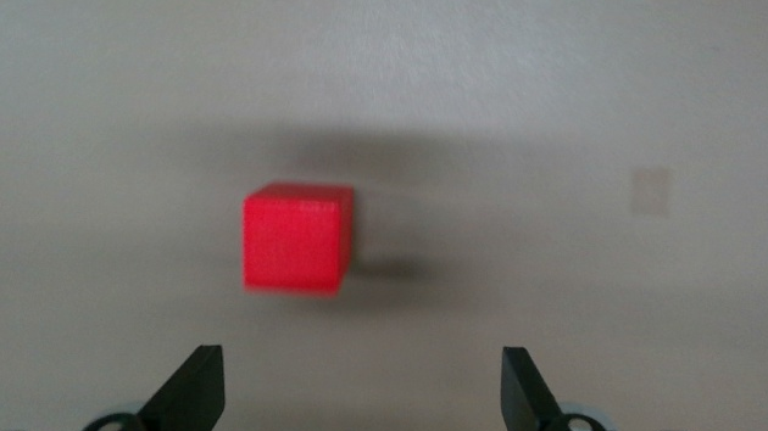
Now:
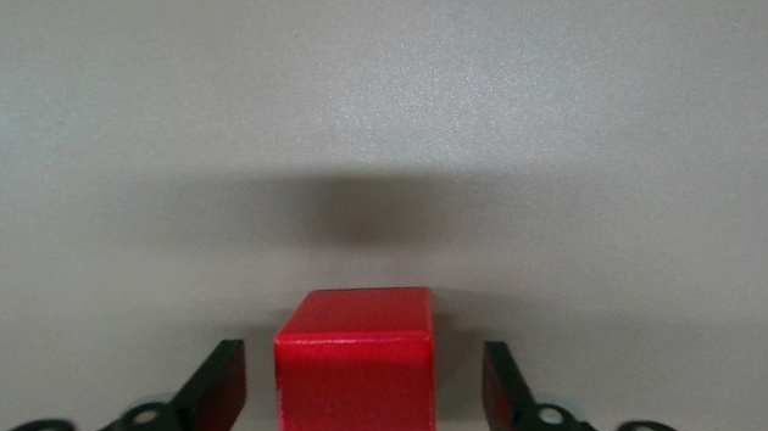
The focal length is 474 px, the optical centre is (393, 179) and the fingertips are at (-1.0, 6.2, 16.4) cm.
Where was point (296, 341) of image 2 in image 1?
[256, 202]
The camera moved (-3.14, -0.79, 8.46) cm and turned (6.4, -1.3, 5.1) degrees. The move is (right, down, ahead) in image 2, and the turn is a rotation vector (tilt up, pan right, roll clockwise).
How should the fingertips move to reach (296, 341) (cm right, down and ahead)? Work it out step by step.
Match in image 1: (256, 202)
Lens distortion: small
Corrected for the turn = (256, 202) rotated by (-6.4, 1.3, -5.1) degrees = (271, 267)
Parallax in y = 267 - 341 = -74 px
Pixels from centre = 267 - 179 = 88 px
Depth = (focal length × move down - pixels from centre × move ahead) / parallax = (474 × (-0.79) - 88 × 8.46) / (-74) = (-374.46 - 744.48) / (-74) = -1118.94 / (-74) = 15.1 cm
Right of the camera = (x - centre x) × depth / focal length = (296 - 393) × 15.1 / 474 = -3.1 cm
Down from the camera = (y - centre y) × depth / focal length = (341 - 179) × 15.1 / 474 = 5.2 cm
From the fingertips = (right, down, depth) - fingertips = (-3.1, 5.2, 15.1) - (-1.0, 6.2, 16.4) = (-2.1, -1.0, -1.3) cm
Would the fingertips close on that exact spot? maybe
